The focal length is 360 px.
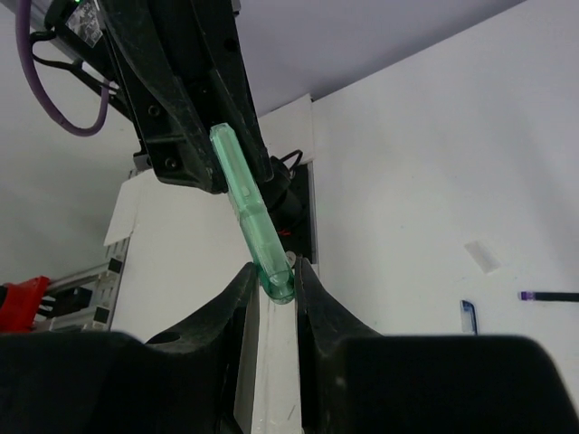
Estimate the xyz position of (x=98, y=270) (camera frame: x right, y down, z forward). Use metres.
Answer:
(-0.433, 0.115, 0.795)

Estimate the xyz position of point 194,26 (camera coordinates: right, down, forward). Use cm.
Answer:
(-5.0, -10.0, 18.4)

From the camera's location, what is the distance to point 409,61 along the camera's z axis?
24.75 inches

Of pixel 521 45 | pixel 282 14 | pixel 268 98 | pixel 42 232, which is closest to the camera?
pixel 521 45

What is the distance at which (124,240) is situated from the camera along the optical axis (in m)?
0.845

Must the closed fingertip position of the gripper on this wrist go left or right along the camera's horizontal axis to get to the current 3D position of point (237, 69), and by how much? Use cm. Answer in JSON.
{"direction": "left", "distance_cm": 2.2}

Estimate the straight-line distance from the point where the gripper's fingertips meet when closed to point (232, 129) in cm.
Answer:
6.9

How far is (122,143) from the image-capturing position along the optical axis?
92.5 cm

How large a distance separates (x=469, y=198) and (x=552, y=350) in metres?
0.194

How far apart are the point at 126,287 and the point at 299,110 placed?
20.71 inches

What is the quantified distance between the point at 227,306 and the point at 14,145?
1.112 m

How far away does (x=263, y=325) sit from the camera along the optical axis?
21.02 inches

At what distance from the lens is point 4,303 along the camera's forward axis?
2.727 ft

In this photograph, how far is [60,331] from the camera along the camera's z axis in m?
0.778

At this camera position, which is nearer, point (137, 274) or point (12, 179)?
point (137, 274)

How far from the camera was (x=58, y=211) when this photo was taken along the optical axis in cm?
115.9

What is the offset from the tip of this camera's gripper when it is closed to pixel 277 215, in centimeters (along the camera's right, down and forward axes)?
(-1.6, -2.5, 38.8)

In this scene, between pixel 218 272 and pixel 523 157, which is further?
pixel 218 272

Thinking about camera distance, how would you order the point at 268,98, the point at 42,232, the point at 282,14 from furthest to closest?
the point at 42,232, the point at 268,98, the point at 282,14

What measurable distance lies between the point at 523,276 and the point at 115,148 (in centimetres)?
94.6

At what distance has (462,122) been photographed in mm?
515

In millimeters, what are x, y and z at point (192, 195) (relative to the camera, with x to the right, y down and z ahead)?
(-220, -53, 792)

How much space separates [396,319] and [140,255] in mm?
584

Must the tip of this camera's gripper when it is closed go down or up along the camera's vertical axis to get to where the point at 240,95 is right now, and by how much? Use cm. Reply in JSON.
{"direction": "up", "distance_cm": 8.0}

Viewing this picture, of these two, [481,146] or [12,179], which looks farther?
[12,179]

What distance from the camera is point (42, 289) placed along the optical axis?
884 mm

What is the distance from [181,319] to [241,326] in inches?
23.76
